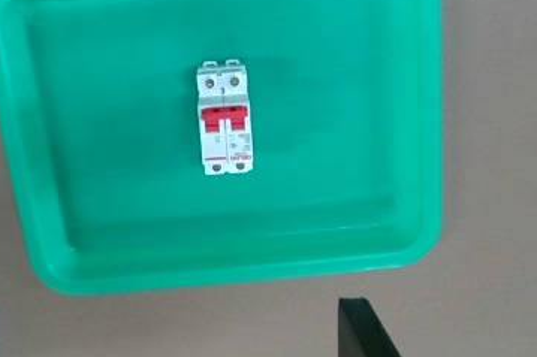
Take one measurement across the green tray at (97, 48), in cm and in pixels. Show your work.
Physical span ~ 33.4 cm
Edges: (5, 142), (440, 93)
Span in the image = sqrt((440 - 5)**2 + (142 - 93)**2) = 438 px
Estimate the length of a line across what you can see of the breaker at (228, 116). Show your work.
Physical span ~ 3.5 cm
Edges: (200, 119), (250, 115)
Span in the image = sqrt((250 - 200)**2 + (119 - 115)**2) = 50 px
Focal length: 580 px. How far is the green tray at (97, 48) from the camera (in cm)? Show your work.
Depth = focal length * physical span / span in the image = 580 * 33.4 / 438 = 44.2 cm
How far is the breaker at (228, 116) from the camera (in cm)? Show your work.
Depth = focal length * physical span / span in the image = 580 * 3.5 / 50 = 40.6 cm
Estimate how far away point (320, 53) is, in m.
0.45
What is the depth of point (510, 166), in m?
0.47
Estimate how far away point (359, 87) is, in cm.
45.7
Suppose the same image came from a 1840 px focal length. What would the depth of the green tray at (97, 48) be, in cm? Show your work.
Depth = focal length * physical span / span in the image = 1840 * 33.4 / 438 = 140.3 cm
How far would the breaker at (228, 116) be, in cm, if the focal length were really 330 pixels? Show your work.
Depth = focal length * physical span / span in the image = 330 * 3.5 / 50 = 23.1 cm
